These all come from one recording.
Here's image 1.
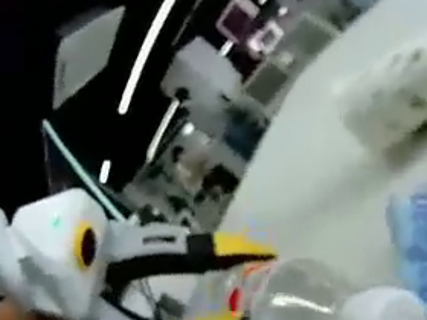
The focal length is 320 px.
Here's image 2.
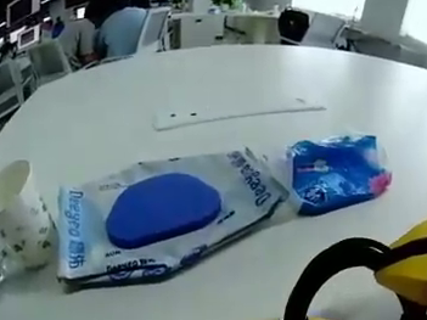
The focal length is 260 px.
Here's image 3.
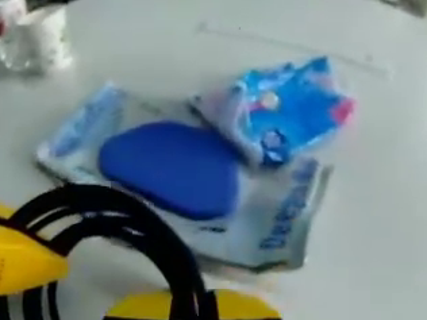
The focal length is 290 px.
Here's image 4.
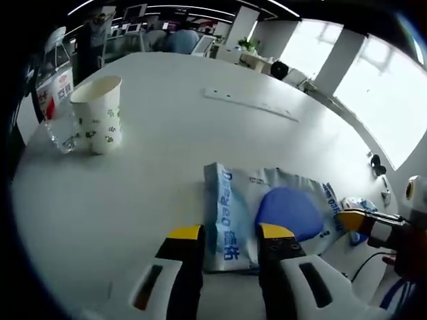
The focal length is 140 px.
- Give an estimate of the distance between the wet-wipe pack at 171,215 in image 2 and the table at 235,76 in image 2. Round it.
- 43 centimetres
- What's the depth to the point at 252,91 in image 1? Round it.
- 299 centimetres
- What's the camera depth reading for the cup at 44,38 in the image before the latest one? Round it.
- 28 centimetres
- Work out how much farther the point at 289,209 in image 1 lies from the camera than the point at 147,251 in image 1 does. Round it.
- 12 centimetres
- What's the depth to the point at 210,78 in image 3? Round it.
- 30 centimetres
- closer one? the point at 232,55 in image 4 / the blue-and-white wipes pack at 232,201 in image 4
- the blue-and-white wipes pack at 232,201 in image 4
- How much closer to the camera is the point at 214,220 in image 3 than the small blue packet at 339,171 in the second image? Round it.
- 9 centimetres
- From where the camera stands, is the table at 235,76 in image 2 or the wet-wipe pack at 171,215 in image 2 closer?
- the wet-wipe pack
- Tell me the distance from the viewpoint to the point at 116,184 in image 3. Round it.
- 19 centimetres
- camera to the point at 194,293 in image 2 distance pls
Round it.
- 17 centimetres
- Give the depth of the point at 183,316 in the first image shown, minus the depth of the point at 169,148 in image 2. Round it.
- 15 centimetres
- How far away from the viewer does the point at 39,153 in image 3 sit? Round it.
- 20 centimetres
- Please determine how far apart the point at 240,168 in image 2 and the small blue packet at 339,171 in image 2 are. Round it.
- 11 centimetres
